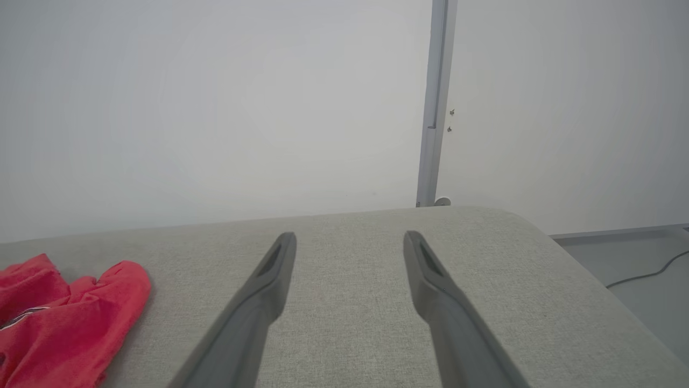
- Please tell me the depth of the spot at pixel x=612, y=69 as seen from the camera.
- Roughly 57.6 cm
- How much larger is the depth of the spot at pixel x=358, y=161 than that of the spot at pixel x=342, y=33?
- Roughly 13.1 cm
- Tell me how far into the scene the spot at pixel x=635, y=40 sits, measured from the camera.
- Roughly 54.6 cm
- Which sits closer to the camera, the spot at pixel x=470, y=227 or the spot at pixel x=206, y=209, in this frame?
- The spot at pixel x=470, y=227
